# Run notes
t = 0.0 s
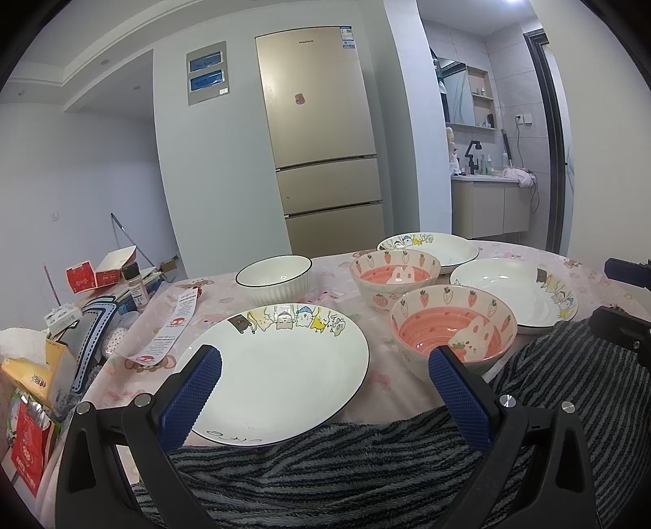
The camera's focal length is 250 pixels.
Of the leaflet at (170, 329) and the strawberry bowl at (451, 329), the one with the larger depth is the leaflet.
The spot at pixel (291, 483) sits 0.113 metres from the camera.
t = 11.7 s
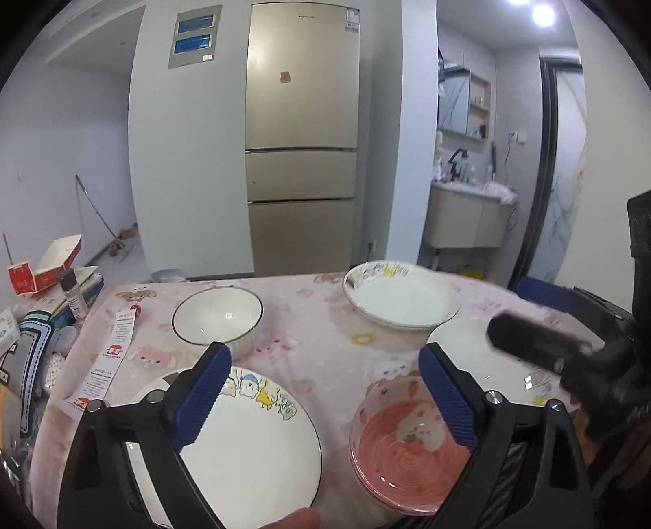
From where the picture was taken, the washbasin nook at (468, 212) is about 1.437 metres away.
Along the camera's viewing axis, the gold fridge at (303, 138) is 1.012 metres out.
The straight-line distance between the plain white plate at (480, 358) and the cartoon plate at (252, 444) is 0.310 metres.
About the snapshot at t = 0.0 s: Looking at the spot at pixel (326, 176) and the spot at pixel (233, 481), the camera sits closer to the spot at pixel (233, 481).
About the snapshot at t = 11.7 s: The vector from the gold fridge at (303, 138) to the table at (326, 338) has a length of 0.975 metres.
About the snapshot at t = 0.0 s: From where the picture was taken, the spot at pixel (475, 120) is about 1.511 metres away.
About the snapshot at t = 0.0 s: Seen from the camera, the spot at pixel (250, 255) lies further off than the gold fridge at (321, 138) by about 0.745 metres.
